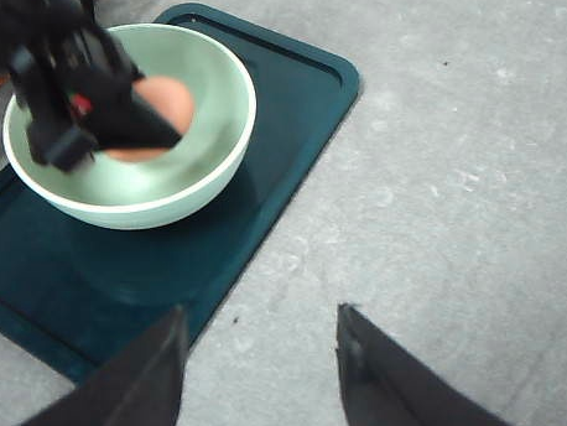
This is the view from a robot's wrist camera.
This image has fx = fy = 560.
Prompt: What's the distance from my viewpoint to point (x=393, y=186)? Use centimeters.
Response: I'd estimate 34.9 centimeters.

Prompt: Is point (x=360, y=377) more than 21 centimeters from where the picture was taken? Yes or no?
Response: no

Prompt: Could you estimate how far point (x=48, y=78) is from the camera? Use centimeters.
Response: Roughly 23.6 centimeters.

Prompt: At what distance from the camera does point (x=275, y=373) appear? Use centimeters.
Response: Estimated at 28.9 centimeters.

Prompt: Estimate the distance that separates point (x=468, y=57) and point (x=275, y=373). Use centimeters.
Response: It's about 26.6 centimeters.

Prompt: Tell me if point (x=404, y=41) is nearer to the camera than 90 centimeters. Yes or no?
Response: yes

